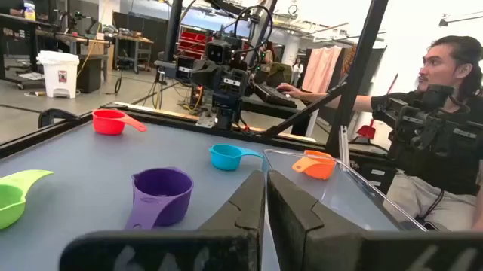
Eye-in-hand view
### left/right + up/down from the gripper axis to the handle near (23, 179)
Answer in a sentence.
You'd move 31.0 cm left and 11.0 cm down.

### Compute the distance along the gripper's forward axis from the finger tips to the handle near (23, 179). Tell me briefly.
19.1 cm from the fingertips.

